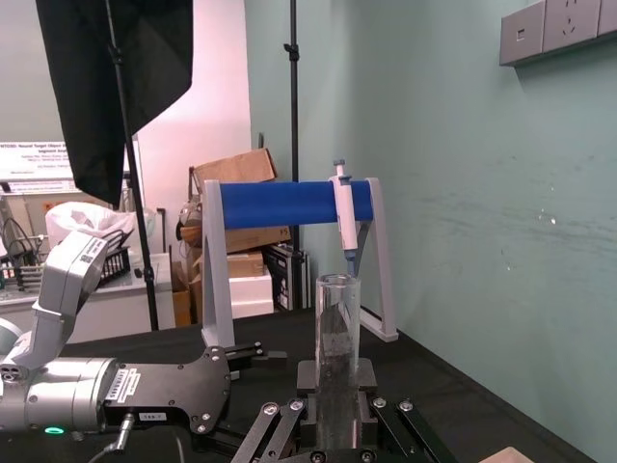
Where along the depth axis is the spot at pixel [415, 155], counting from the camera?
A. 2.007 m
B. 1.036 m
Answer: B.
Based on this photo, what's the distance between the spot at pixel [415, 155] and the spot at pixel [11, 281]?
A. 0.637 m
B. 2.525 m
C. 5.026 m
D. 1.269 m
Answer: D.
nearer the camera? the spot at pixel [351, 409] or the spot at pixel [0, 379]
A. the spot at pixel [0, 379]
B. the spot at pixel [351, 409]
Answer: B.
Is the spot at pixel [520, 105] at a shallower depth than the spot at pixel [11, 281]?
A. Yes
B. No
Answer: A.
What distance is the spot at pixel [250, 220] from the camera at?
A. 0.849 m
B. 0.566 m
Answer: B.
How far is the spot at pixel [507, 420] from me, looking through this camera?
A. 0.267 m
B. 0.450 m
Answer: B.
